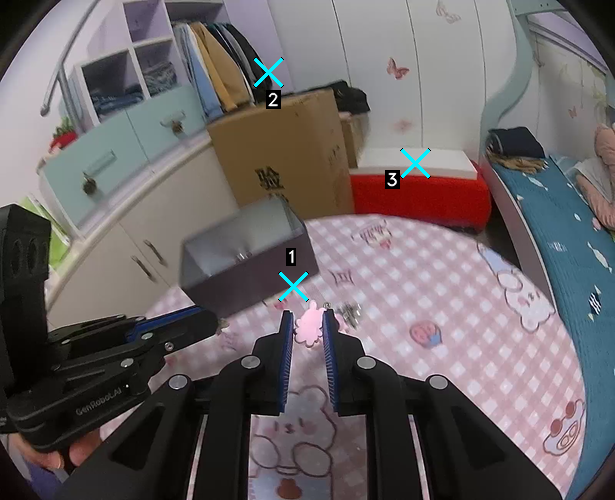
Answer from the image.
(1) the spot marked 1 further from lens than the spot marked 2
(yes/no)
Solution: no
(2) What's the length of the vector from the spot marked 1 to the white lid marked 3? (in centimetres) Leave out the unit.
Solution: 111.4
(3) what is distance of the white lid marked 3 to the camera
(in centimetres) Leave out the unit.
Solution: 107.2
